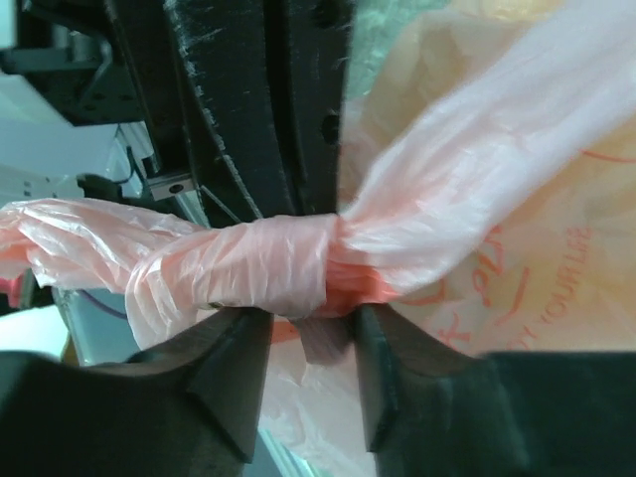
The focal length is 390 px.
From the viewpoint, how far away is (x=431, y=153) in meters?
0.116

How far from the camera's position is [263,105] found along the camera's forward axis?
0.361 ft

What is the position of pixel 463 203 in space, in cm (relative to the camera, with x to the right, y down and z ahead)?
(4.0, -1.0, 11.4)

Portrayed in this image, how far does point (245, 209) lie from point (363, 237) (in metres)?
0.056

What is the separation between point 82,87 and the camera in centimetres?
20.2

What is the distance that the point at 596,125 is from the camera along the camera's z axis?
110mm

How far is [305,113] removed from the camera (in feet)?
0.383

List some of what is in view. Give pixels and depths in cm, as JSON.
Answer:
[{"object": "knot", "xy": [267, 263], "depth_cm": 11.4}]

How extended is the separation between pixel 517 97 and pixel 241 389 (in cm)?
11.0

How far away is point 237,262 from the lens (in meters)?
0.115

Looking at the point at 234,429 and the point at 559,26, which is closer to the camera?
the point at 234,429

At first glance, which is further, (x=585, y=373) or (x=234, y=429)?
(x=234, y=429)

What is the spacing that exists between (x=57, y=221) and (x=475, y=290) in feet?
0.581

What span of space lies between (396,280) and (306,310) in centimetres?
2.9

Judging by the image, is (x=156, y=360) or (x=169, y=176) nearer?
(x=156, y=360)

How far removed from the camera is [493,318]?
18.4 centimetres

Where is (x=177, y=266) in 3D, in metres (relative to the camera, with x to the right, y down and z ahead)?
(-0.046, 0.009, 0.122)

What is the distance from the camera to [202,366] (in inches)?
2.72
